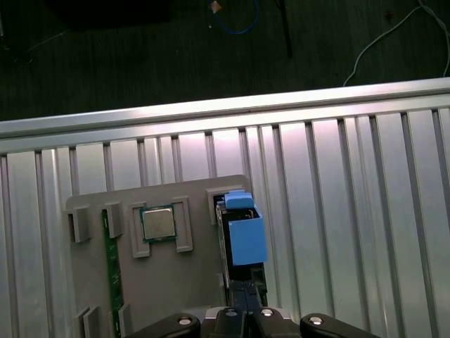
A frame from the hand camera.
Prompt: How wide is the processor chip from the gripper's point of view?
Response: Approximately 3.4 centimetres.

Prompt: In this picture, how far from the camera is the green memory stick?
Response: Its depth is about 29.0 centimetres.

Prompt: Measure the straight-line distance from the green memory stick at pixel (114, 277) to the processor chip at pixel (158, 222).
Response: Looks like 7.3 centimetres.

